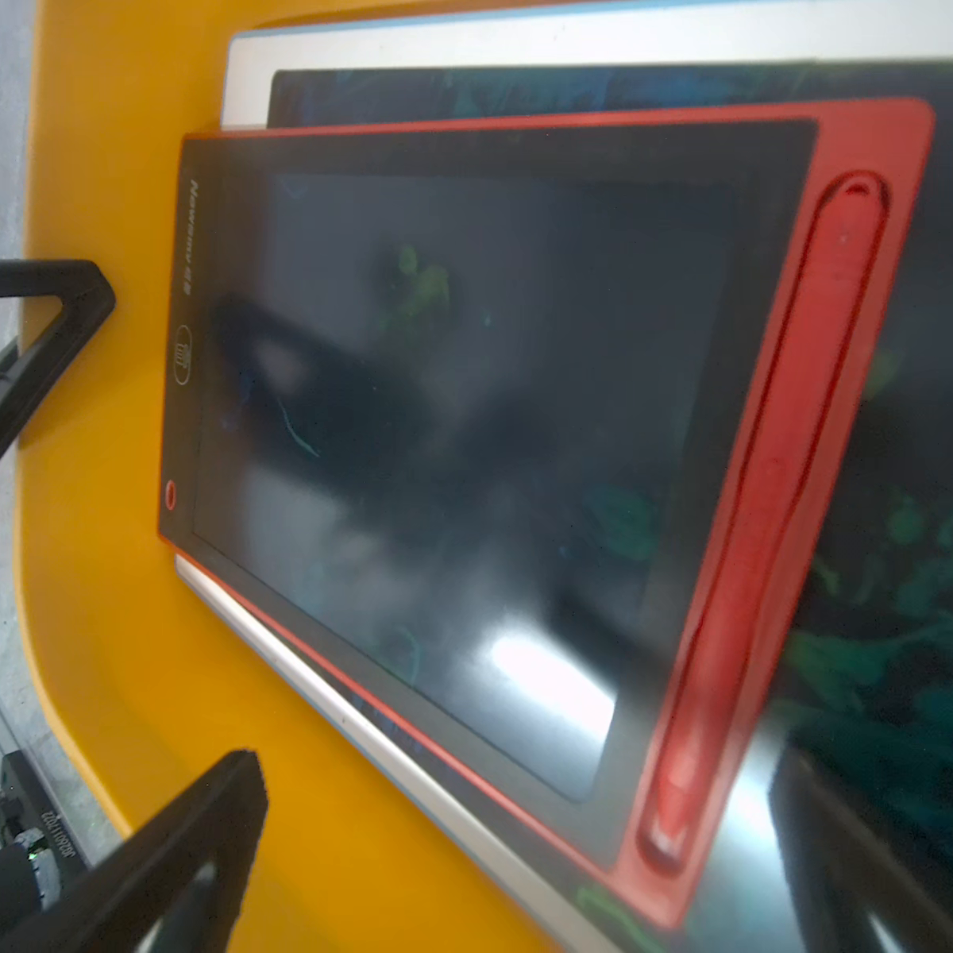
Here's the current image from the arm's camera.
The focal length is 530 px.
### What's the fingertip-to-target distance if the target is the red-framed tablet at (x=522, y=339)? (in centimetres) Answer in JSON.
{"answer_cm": 8.0}

